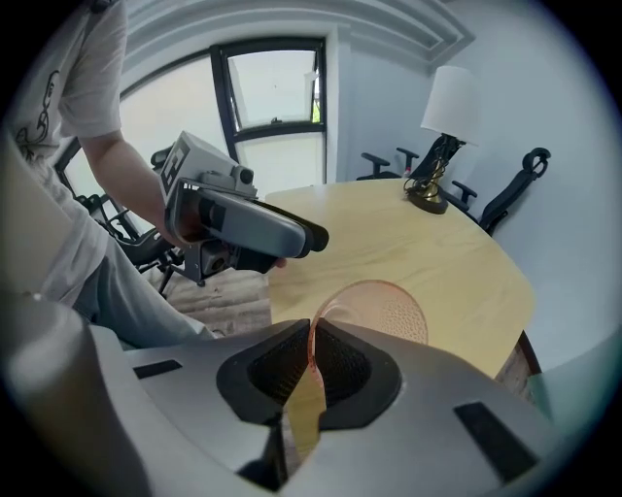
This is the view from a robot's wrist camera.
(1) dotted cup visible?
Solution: Yes
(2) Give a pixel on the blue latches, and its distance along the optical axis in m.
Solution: I can't tell, because I don't see any blue latches.
